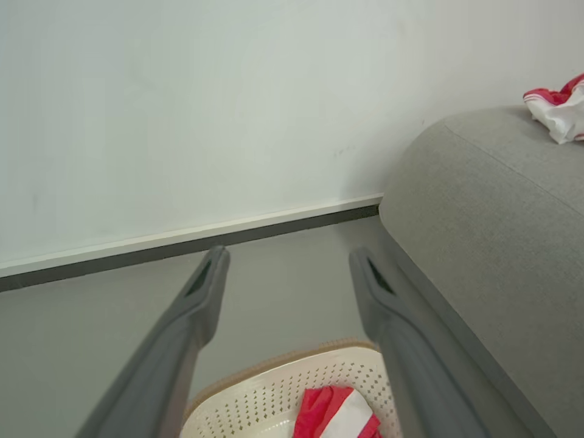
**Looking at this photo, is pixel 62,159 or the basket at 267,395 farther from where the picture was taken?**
pixel 62,159

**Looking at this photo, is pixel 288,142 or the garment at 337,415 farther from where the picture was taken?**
pixel 288,142

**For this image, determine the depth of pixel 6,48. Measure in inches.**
about 13.6 inches

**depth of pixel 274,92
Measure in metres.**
about 0.514 metres

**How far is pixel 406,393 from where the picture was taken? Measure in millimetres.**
about 64 millimetres

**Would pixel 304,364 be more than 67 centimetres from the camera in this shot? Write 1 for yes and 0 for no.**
0

